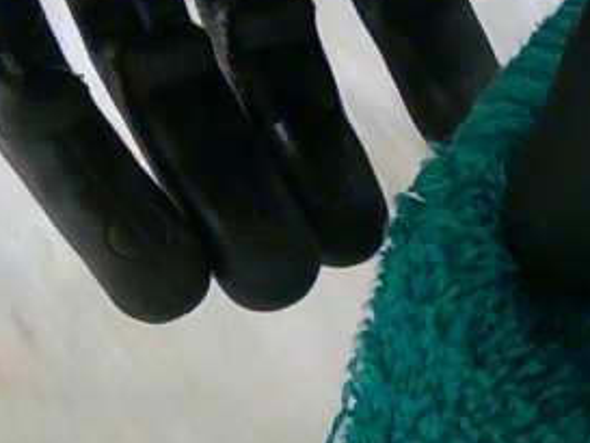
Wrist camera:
Prompt: depth of pixel (11, 210)
[m] Number only.
Response: 0.647

Prompt: Work out how far pixel (189, 433) is from pixel (344, 18). [m] Number only.
Response: 0.346

Prompt: Checking: how far is pixel (236, 441) from my camera right now? [m] Number only.
Response: 0.536

Prompt: Find the depth of pixel (189, 433). [m] Number only.
Response: 0.543

Prompt: How far is pixel (314, 370) located from pixel (532, 14)? [m] Number only.
Response: 0.341

Prompt: what is distance between pixel (236, 441) and pixel (307, 396)
[m] Number only.
Response: 0.054

